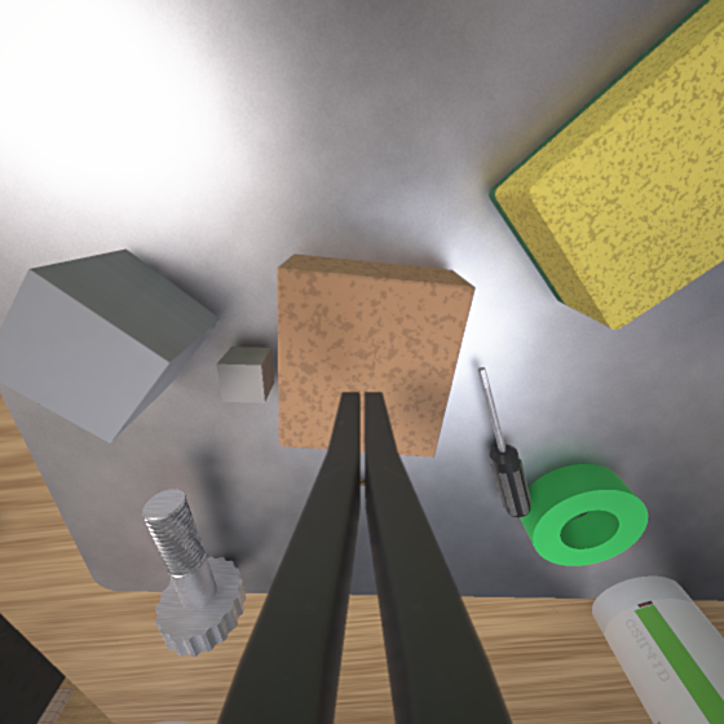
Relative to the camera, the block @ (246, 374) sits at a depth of fourteen centimetres.
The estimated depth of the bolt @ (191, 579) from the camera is nineteen centimetres.
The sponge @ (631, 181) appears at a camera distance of ten centimetres.
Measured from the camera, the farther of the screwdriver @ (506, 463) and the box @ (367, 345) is the screwdriver.
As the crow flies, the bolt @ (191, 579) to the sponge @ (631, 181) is twenty-six centimetres.
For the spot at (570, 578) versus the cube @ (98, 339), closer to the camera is the cube @ (98, 339).
